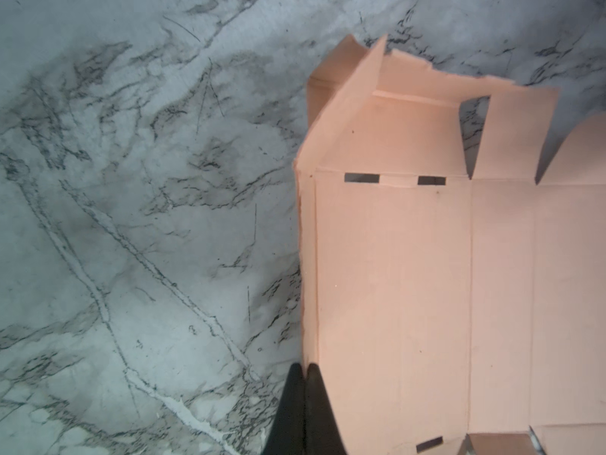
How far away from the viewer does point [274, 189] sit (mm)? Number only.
159
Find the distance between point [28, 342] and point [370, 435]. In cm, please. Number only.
21.4
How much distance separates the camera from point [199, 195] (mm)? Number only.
158
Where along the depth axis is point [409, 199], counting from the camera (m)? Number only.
0.150
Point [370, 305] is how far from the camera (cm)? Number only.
14.8
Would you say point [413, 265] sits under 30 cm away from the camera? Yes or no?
yes
